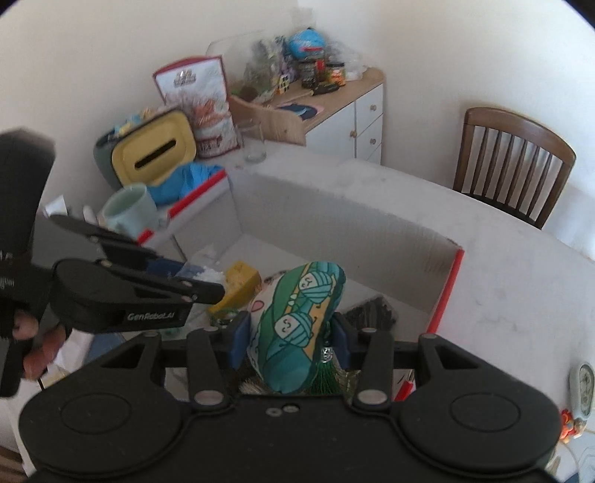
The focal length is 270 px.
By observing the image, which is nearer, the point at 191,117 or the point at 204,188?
the point at 204,188

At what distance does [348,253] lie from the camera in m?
0.294

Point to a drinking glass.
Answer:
[254, 143]

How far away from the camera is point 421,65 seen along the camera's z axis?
748mm

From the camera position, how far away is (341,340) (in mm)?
106

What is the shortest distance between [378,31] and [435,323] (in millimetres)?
1058

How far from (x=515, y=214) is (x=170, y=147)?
113.1cm

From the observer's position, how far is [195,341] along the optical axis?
0.084 m

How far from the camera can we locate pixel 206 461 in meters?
0.038

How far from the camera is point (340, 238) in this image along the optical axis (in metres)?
0.287

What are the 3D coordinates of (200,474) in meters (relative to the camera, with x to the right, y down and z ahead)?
(-0.016, 0.038, 0.034)

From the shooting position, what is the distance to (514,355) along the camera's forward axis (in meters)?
0.220

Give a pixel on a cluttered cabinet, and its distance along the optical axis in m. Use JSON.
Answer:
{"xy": [347, 110], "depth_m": 0.702}

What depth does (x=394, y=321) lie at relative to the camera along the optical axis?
0.897 ft

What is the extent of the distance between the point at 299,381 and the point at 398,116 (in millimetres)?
1122

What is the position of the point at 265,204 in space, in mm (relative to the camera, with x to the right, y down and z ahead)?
(-31, -58, 326)

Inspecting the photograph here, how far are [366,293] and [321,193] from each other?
0.409 ft

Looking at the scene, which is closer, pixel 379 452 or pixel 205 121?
pixel 379 452

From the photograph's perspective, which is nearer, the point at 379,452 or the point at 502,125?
the point at 379,452
